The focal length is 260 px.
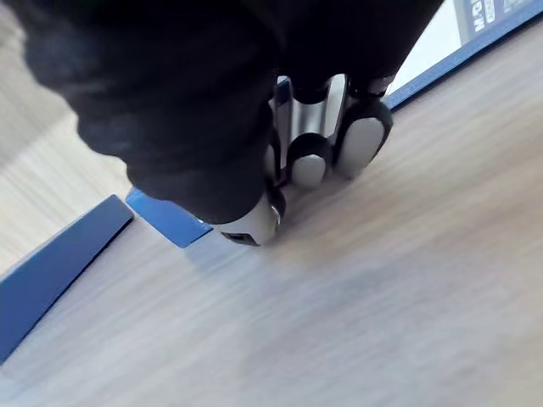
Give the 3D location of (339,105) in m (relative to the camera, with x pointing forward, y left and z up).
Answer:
(0.110, -0.032, 0.046)

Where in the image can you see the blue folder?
(166, 219)

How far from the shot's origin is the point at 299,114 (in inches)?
4.44

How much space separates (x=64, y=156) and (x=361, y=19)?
0.452 metres

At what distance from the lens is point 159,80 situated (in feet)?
0.142

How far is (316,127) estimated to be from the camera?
0.382ft

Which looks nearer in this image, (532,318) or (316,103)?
(532,318)

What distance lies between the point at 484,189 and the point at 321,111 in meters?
0.067

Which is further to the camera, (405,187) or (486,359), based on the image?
(405,187)

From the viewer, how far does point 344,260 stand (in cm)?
7.6

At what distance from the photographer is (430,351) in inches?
1.87

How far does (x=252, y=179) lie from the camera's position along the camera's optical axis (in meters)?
0.071

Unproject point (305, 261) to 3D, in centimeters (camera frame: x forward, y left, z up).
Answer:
(8.4, -1.4, -1.6)

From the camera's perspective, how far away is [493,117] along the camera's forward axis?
0.294 ft

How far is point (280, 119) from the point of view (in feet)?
0.414

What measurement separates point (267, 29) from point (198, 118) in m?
0.022

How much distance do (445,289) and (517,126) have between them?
6.7 centimetres

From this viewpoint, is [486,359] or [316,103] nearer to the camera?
[486,359]
